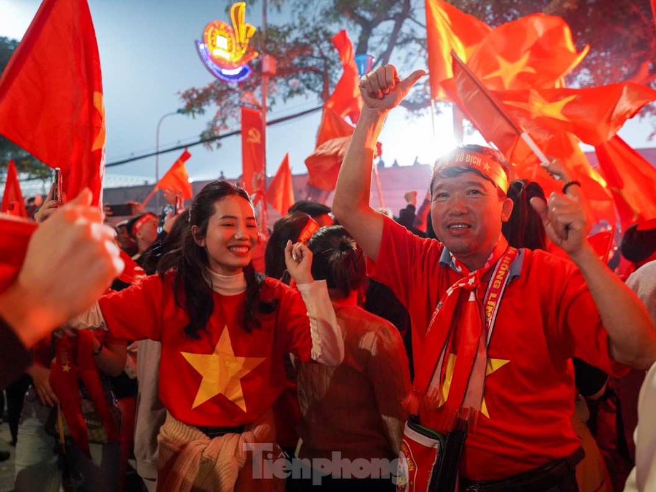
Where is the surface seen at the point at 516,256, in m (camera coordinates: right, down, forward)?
(0.75, 0.04, 2.13)

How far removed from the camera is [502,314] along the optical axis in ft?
6.61

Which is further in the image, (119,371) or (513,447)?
(119,371)

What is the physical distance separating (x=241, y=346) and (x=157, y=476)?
2.44 feet

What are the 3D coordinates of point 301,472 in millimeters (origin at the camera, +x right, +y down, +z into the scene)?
(-143, 1229, 2908)

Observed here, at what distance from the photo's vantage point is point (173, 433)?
2482 millimetres

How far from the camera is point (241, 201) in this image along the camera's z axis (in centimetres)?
285

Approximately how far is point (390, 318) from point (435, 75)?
2.12 m

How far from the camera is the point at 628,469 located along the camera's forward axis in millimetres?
3140

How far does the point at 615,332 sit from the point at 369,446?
1.45 meters

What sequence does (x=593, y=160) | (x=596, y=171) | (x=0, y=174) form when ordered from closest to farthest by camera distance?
(x=596, y=171) < (x=593, y=160) < (x=0, y=174)

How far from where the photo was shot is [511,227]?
9.68ft

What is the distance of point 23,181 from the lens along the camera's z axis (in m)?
25.0

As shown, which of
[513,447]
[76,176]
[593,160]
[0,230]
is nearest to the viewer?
[0,230]

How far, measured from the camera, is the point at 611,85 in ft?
13.7

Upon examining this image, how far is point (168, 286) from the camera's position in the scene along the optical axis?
272 centimetres

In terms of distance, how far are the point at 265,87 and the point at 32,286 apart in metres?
8.21

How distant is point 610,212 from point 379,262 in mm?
5593

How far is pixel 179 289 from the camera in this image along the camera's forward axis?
2674 millimetres

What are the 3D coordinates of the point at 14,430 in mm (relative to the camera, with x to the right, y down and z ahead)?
(-3014, 1776, 5144)

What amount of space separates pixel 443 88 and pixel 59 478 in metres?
3.97

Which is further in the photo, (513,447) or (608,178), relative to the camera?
(608,178)

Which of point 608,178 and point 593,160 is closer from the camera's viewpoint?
point 608,178
